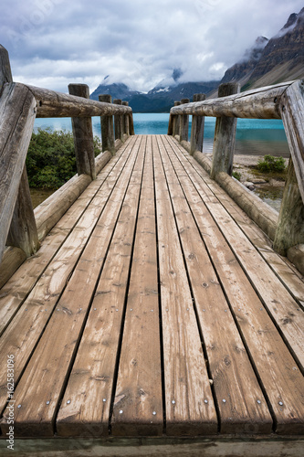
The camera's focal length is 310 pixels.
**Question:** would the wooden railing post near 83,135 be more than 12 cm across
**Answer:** Yes.

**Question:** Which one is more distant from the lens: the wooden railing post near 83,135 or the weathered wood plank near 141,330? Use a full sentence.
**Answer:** Of the wooden railing post near 83,135 and the weathered wood plank near 141,330, the one with the larger depth is the wooden railing post.

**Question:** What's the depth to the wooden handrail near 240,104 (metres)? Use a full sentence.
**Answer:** The wooden handrail near 240,104 appears at a camera distance of 3.155 m.

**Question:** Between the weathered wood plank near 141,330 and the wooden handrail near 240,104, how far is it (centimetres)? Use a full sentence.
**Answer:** The weathered wood plank near 141,330 lies at a distance from the wooden handrail near 240,104 of about 243.6 cm.

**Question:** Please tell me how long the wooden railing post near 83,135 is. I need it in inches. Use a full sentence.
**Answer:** Physically, the wooden railing post near 83,135 is about 49.0 in in length.

